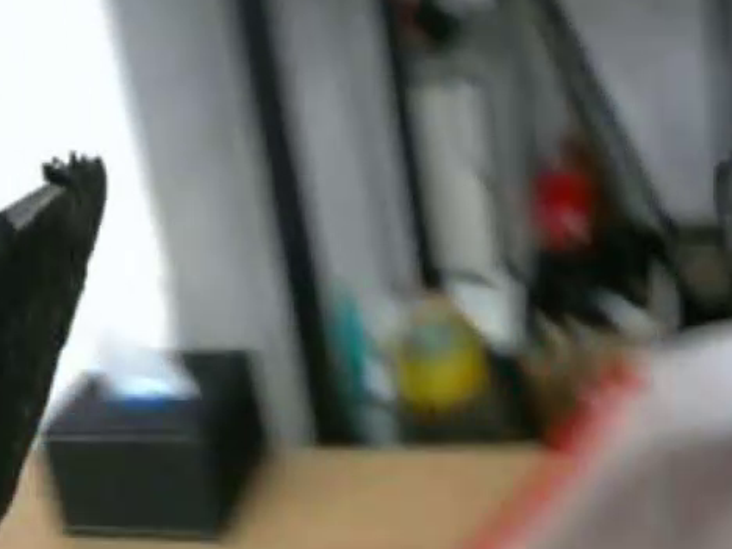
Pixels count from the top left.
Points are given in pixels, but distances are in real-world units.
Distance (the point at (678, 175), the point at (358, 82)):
2.01 metres
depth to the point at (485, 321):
1.22 metres
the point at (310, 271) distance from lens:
0.93 metres
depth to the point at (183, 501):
0.75 metres
